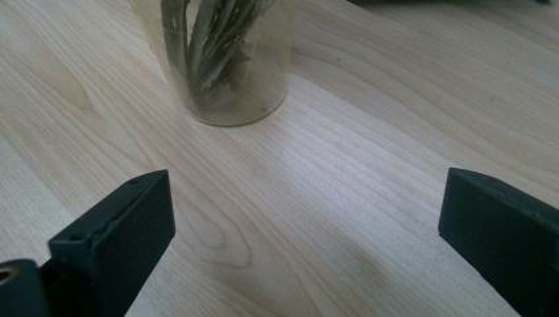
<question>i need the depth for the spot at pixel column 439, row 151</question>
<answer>14.5 cm</answer>
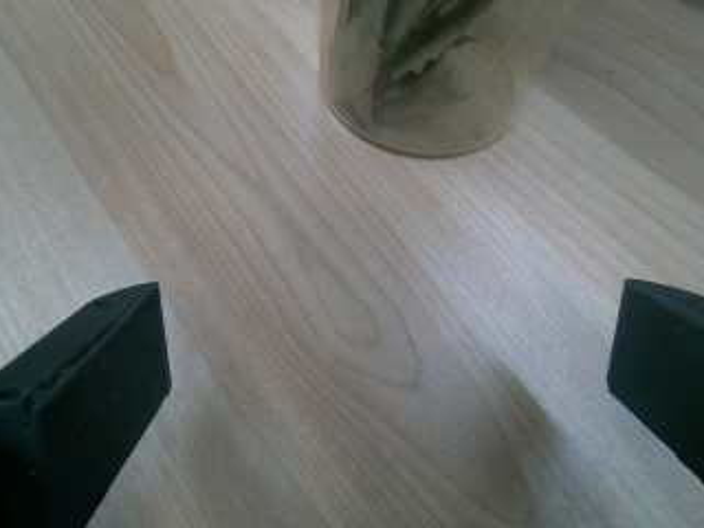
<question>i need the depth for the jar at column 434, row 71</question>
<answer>11.5 cm</answer>
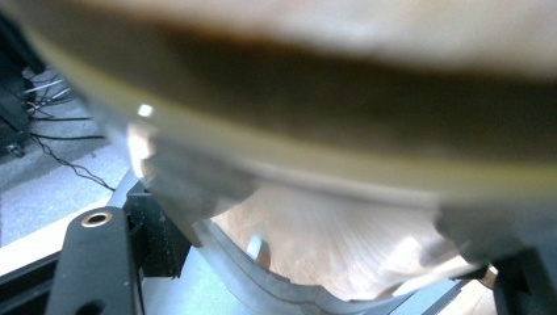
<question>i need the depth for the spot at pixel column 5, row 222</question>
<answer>106.5 cm</answer>
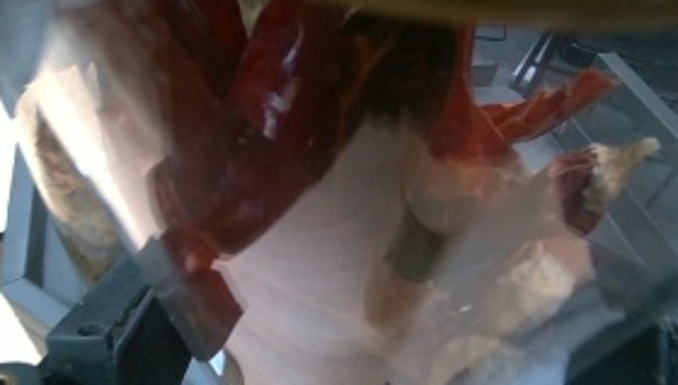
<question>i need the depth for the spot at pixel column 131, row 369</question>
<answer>7.0 cm</answer>
